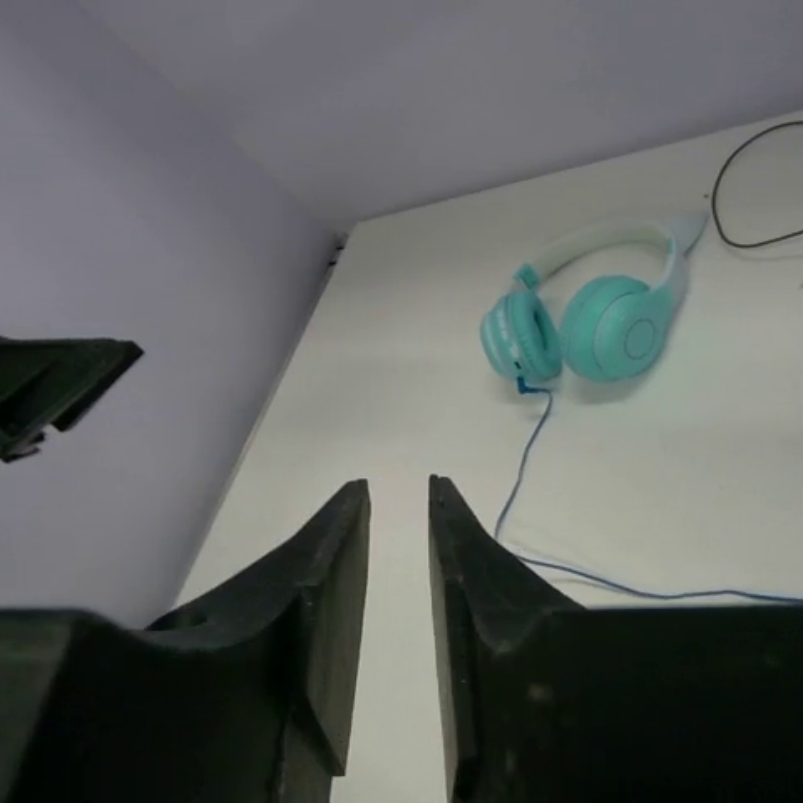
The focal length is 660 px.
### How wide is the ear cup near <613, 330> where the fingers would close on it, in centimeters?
8.1

